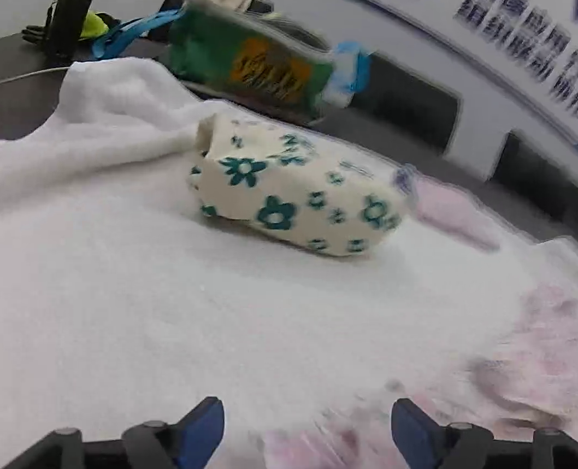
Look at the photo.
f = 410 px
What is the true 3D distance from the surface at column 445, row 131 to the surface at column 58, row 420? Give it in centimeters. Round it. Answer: about 187cm
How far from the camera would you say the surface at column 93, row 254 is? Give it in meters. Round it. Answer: about 0.24m
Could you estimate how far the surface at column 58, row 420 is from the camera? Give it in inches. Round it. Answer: about 6in
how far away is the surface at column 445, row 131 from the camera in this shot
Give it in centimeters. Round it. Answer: about 173cm
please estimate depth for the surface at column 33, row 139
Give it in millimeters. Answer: about 278mm
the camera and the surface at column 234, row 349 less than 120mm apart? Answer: nope
